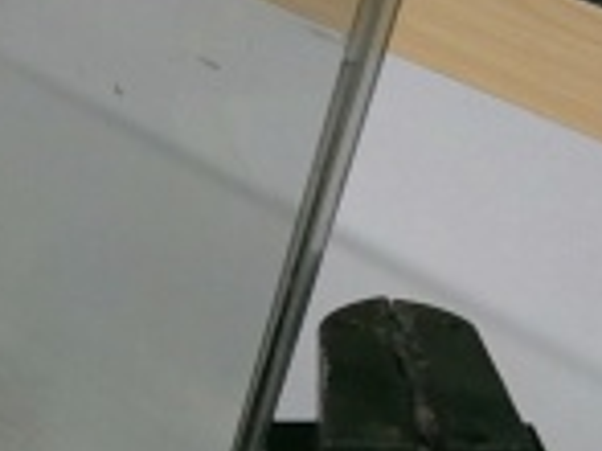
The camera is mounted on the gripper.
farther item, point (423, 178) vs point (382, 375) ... Point (423, 178).
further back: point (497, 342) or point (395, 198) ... Point (395, 198).
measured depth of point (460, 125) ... 266 mm.
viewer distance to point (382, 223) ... 237 mm.
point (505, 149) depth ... 258 mm.
